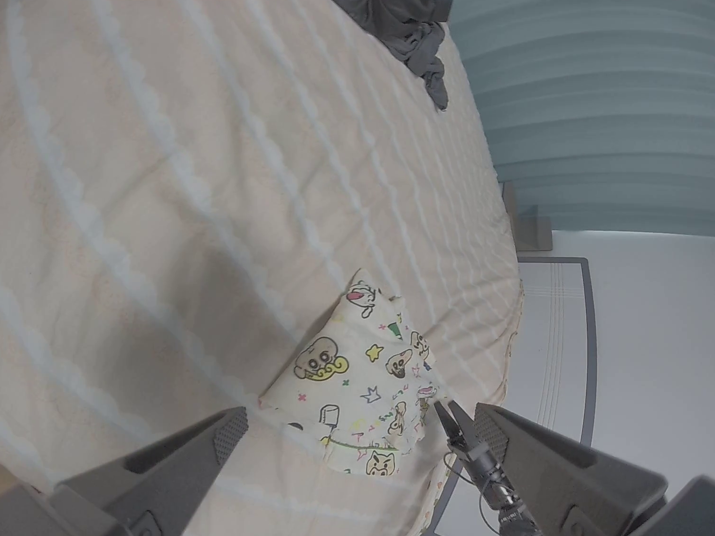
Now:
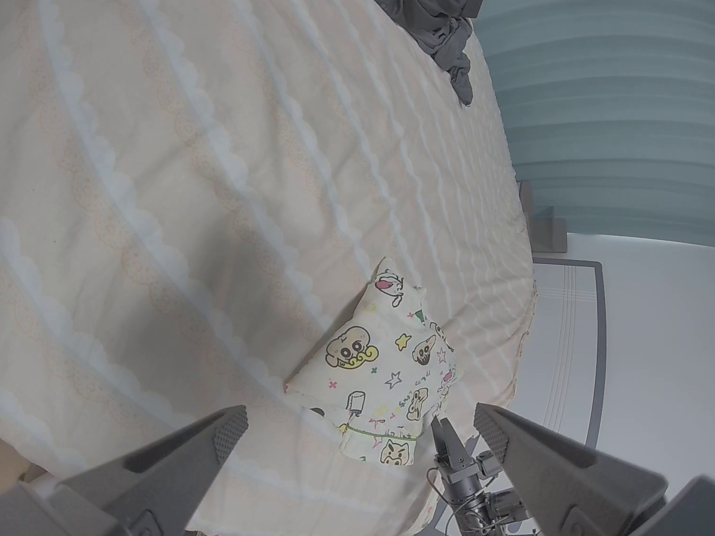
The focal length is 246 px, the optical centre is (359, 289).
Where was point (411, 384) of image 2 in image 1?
[390, 399]
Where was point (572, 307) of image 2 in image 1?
[560, 304]
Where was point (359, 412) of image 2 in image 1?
[335, 426]
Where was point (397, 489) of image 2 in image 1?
[389, 497]
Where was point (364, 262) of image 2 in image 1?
[338, 275]
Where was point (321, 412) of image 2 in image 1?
[299, 427]
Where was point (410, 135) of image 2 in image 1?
[382, 143]
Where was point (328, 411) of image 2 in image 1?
[307, 426]
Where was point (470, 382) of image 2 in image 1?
[459, 386]
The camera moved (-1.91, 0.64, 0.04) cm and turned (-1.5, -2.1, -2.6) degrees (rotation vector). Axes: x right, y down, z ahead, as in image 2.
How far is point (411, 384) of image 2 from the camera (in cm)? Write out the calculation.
Same point in image 1: (390, 399)
Lens distortion: small
Corrected for the turn = (390, 399) rotated by (1.5, 2.1, 2.6) degrees = (394, 393)
Disparity in x = 394 - 411 = -17 px
Pixels from centre = 394 - 359 = 35 px
Depth = (focal length · move right - pixels from centre · move ahead) / disparity = (246 · (-1.91) - 35 · 0.04) / (-17) = (-469.86 - 1.4) / (-17) = -471.26 / (-17) = 27.7 cm
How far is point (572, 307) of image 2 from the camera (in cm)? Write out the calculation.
Same point in image 1: (560, 304)
Lens distortion: too large to triangulate
Depth ≈ 94.2 cm
